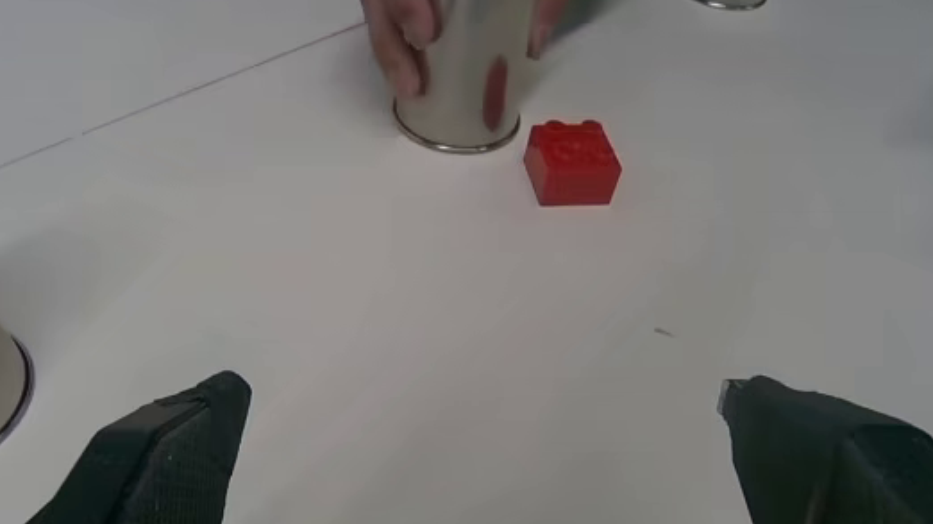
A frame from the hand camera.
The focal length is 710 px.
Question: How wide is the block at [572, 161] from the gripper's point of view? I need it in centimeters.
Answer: 4.0 centimeters

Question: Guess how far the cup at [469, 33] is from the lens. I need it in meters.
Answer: 0.291 meters

